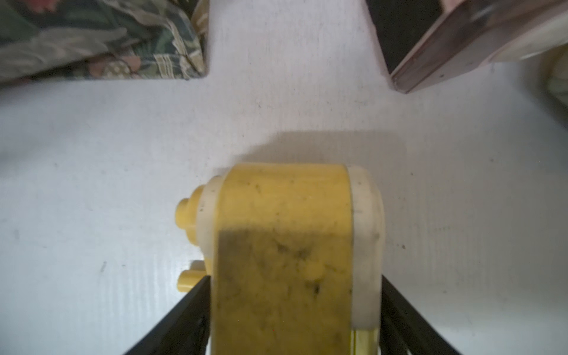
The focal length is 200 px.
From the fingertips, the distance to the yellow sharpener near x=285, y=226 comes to 4 cm.
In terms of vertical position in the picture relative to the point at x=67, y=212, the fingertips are further down.
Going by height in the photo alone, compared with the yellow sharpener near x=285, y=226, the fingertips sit lower.
